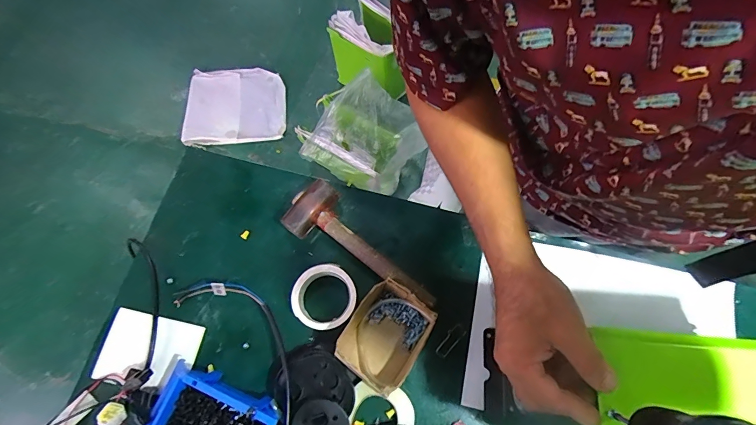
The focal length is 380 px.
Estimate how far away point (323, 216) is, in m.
0.59
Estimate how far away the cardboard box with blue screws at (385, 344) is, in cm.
56.2
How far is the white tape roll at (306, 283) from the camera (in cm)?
59.4
